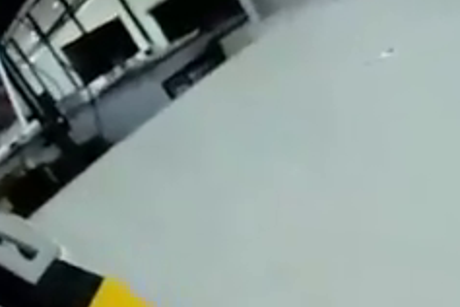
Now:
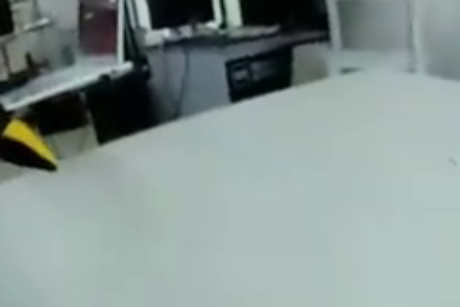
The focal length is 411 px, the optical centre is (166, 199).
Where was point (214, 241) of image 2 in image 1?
[129, 268]
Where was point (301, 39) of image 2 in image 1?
[224, 30]
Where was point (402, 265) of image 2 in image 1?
[364, 190]
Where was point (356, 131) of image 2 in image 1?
[278, 76]
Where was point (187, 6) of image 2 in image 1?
[105, 49]
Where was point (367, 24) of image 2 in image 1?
out of view
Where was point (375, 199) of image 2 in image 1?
[311, 131]
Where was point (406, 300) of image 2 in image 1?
[382, 234]
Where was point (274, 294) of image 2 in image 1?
[198, 305]
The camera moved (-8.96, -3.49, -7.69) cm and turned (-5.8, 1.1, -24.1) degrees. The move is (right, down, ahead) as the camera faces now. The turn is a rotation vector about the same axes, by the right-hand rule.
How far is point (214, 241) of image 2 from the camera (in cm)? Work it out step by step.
Same point in image 1: (129, 268)
Lens distortion: small
Corrected for the turn = (129, 268) rotated by (5.8, -1.1, 24.1) degrees = (105, 205)
Disparity in x = 105 - 214 = -109 px
Pixels from centre = 105 - 166 = -61 px
Depth = (focal length * move right - pixels from centre * move ahead) / disparity = (411 * (-8.96) - (-61) * (-7.69)) / (-109) = (-3682.56 - 469.09) / (-109) = -4151.65 / (-109) = 38.1 cm
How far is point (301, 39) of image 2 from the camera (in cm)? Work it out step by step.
Same point in image 1: (224, 30)
Lens distortion: too large to triangulate
Estimated depth ≈ 206.9 cm
